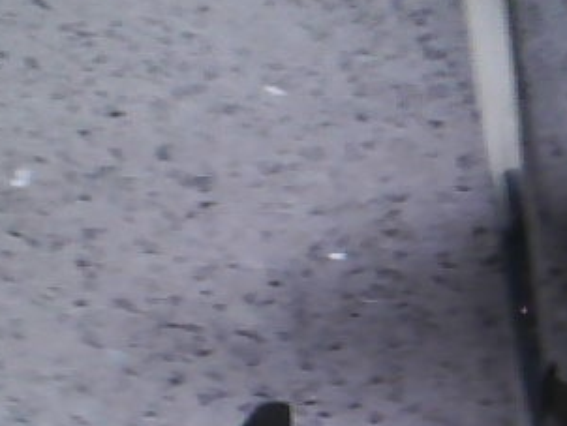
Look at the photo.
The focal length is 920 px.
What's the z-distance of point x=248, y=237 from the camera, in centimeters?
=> Around 20.1 cm
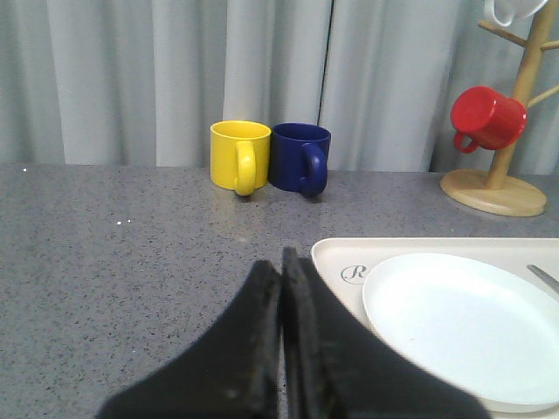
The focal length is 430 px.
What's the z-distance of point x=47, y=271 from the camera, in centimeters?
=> Around 42.1 cm
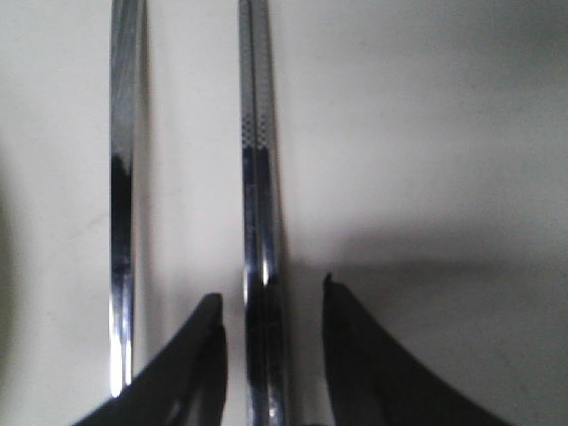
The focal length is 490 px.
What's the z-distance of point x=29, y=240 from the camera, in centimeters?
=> Around 14.9 cm
